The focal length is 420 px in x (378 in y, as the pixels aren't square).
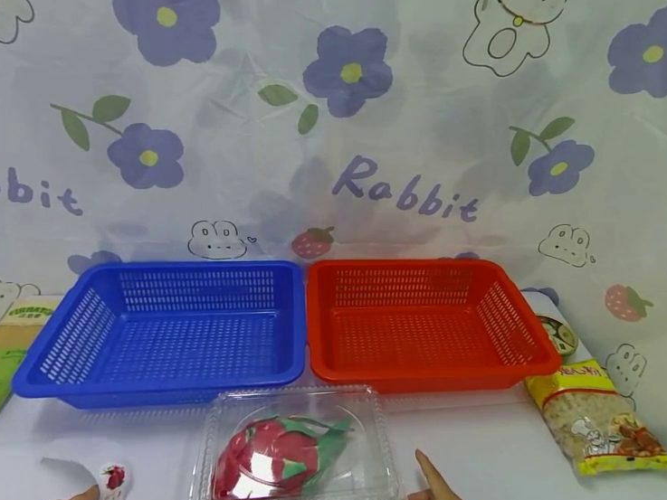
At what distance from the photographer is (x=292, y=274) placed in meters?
0.70

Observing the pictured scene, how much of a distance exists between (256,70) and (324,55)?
0.287ft

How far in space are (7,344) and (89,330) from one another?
0.413ft

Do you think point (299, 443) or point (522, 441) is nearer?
point (299, 443)

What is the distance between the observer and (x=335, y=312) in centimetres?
76.2

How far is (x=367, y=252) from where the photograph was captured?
733mm

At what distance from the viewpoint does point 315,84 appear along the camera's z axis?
0.54 meters

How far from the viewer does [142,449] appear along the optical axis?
544mm

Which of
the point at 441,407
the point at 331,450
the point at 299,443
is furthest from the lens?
the point at 441,407

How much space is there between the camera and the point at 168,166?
2.003 ft

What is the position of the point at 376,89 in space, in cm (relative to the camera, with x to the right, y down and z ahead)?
(5.7, -23.5, 54.7)

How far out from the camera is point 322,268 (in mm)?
716

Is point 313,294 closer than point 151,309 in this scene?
Yes

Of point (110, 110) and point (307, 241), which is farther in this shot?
point (307, 241)

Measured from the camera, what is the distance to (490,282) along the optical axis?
2.463 feet

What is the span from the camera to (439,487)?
0.44 meters

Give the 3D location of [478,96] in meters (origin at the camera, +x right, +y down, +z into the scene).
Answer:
(0.198, -0.233, 0.563)

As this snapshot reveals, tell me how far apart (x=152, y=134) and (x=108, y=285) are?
0.29m

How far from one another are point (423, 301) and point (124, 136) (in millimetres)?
570

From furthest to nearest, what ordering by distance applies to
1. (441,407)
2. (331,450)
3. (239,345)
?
(239,345) → (441,407) → (331,450)

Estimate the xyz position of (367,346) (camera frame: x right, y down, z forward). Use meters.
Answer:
(0.059, 0.183, 0.716)

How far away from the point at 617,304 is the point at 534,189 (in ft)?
0.81

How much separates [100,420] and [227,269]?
0.29 m
